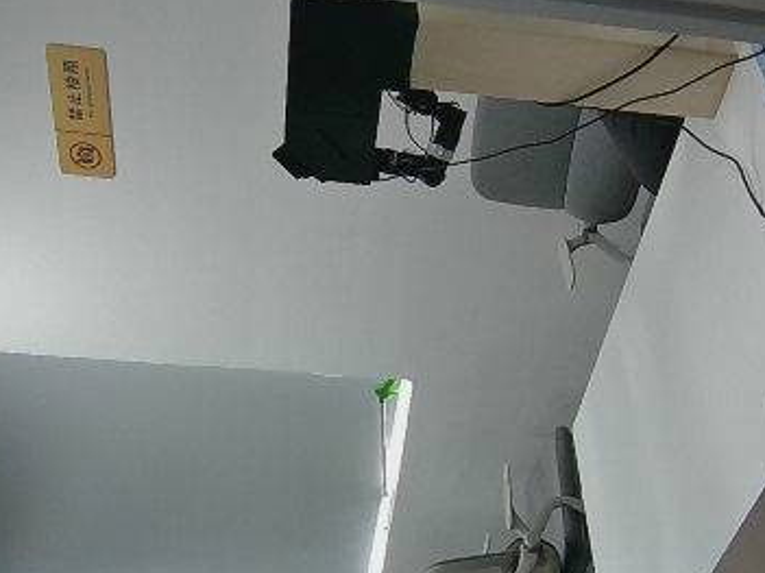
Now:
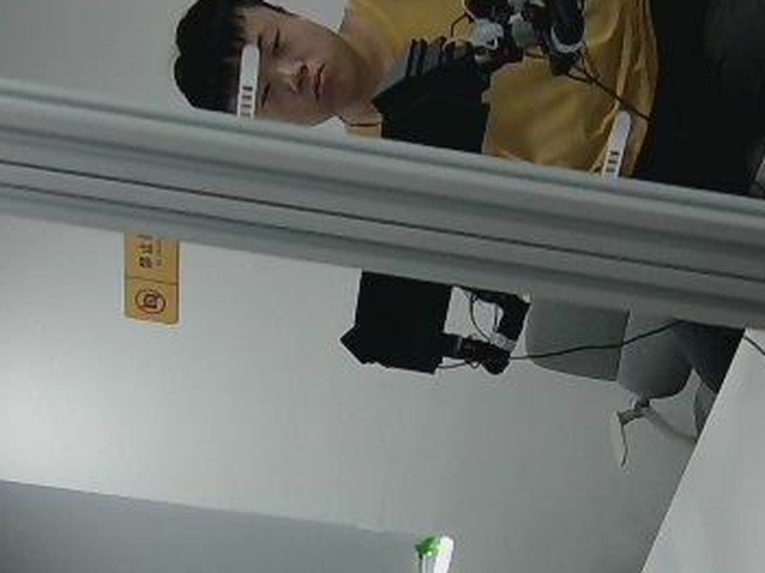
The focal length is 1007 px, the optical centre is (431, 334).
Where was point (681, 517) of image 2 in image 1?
[625, 319]
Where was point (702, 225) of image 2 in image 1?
out of view
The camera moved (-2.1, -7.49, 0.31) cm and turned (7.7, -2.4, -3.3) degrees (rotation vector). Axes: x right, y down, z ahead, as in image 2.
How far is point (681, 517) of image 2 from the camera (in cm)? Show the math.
Same point in image 1: (625, 319)
Lens distortion: small
Corrected for the turn = (625, 319) rotated by (-7.7, 2.4, 3.3) degrees = (667, 468)
Disparity in y = 468 - 517 = -49 px
Pixels from centre = 468 - 334 = 134 px
Depth = (focal length * move down - pixels from centre * move ahead) / disparity = (1007 * (-7.49) - 134 * 0.31) / (-49) = (-7542.43 - 41.54) / (-49) = -7583.97 / (-49) = 154.8 cm
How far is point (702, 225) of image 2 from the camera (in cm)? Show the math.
Same point in image 1: out of view, so can't triangulate
Estimated depth ≈ 49.1 cm
